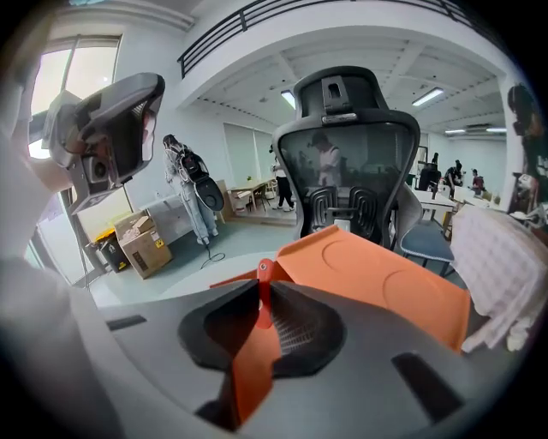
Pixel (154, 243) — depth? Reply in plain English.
119.4 cm or so.
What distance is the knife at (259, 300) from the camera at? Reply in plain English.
About 10.3 cm.
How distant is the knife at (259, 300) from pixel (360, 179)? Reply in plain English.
Around 50.9 cm, point to point.
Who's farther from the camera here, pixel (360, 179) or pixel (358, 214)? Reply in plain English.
Pixel (358, 214), it's more distant.
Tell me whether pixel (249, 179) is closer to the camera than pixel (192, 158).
no
